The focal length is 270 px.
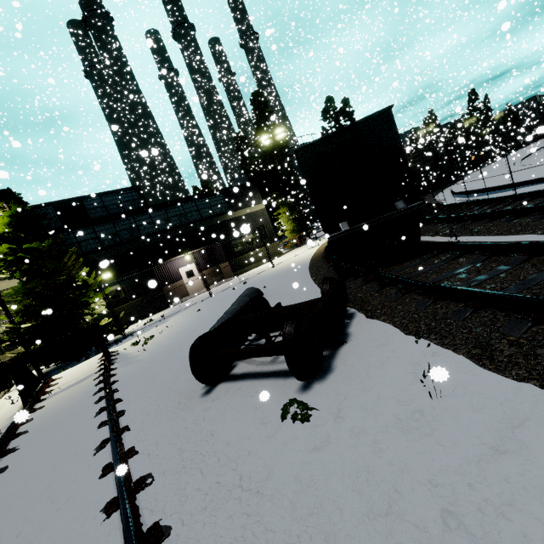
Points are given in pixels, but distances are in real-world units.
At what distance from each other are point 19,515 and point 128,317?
17.2m

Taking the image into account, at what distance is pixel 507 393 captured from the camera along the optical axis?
8.73ft

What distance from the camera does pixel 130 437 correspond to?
4281mm

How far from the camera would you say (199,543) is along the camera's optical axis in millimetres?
2268

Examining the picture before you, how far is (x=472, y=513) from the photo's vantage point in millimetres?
1874

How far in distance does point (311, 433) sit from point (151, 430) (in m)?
2.71

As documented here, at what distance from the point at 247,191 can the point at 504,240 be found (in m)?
21.8

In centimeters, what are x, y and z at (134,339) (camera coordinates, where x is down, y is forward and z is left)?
(333, 1339, 676)

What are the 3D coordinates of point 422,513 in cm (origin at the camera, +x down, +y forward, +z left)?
(176, 198, -110)

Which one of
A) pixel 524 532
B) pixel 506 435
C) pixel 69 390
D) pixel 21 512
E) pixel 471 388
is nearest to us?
pixel 524 532

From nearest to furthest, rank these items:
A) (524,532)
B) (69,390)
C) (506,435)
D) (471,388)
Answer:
1. (524,532)
2. (506,435)
3. (471,388)
4. (69,390)

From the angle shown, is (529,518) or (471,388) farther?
(471,388)

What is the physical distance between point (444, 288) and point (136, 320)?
19.8 metres

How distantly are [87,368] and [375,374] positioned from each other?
11255mm

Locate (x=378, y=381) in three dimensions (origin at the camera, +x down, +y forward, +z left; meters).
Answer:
(1.43, 3.56, -1.40)

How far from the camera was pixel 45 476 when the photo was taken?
13.7 feet

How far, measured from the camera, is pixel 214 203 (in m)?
24.1

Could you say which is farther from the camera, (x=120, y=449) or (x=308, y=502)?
(x=120, y=449)

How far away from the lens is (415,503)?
206cm

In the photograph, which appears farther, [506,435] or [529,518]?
[506,435]

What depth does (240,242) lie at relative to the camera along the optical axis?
2516 cm

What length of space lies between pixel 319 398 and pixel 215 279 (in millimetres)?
22487

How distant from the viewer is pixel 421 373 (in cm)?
339
